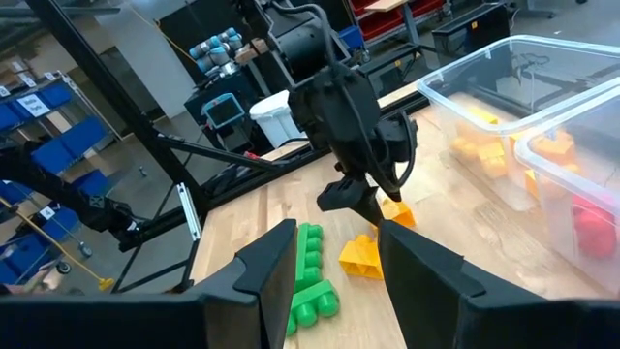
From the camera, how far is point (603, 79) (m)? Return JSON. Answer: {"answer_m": 0.403}
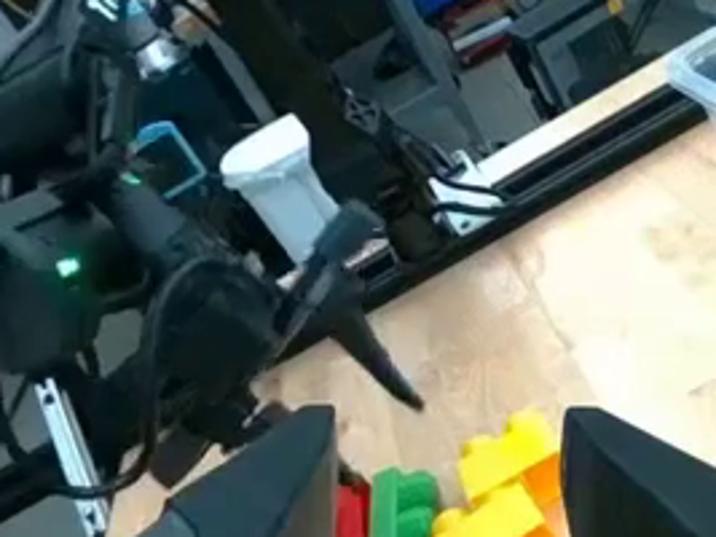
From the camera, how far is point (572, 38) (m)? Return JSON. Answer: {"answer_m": 2.513}
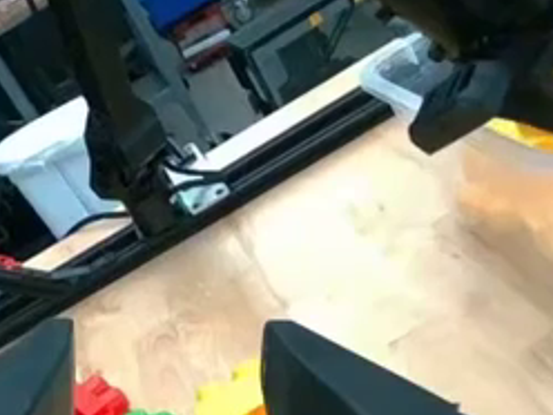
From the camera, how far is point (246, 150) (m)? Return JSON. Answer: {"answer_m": 0.919}
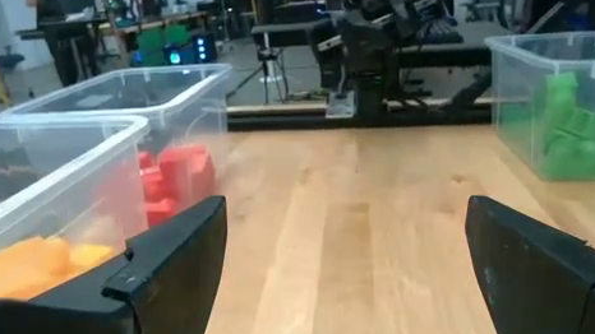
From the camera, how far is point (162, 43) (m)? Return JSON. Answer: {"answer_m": 4.259}
